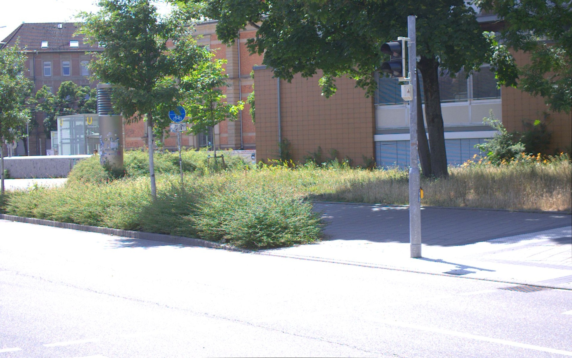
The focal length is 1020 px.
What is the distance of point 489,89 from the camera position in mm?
41618

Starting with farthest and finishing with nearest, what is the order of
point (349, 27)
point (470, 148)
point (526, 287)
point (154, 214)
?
point (470, 148)
point (349, 27)
point (154, 214)
point (526, 287)

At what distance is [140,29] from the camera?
831 inches

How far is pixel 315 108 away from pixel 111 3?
889 inches

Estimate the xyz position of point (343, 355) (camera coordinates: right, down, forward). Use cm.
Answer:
(47, 143, 817)

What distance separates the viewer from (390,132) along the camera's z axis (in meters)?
41.5

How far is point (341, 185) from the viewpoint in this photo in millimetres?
29398

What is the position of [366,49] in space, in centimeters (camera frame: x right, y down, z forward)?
(214, -324, 2644)

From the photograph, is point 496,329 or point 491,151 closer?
point 496,329

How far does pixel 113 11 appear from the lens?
2040cm

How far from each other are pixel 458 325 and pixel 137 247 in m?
9.88

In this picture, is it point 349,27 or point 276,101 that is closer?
point 349,27

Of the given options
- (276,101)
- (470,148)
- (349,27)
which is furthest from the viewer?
(276,101)

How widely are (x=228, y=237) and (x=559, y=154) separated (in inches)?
840

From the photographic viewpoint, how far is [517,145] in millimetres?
36373

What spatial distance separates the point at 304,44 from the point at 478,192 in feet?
20.8

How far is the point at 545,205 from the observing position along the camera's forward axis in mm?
20920

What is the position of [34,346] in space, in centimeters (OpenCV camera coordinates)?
(-207, 141, 848)

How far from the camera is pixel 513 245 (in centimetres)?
1589

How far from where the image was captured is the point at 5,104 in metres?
30.8

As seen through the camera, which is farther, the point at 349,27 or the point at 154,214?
the point at 349,27

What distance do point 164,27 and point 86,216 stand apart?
502 centimetres

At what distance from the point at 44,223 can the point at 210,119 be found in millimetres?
15130
